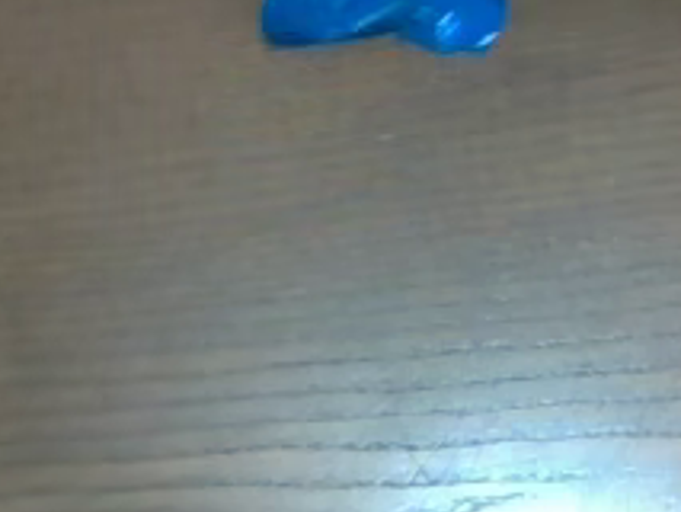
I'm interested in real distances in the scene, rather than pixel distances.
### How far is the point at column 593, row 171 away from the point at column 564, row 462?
Straight line: 8 cm.

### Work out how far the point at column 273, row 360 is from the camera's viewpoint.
The point at column 273, row 360 sits about 28 cm away.

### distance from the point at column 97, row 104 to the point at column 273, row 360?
Roughly 8 cm in a straight line.

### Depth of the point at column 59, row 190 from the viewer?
The point at column 59, row 190 sits about 28 cm away.

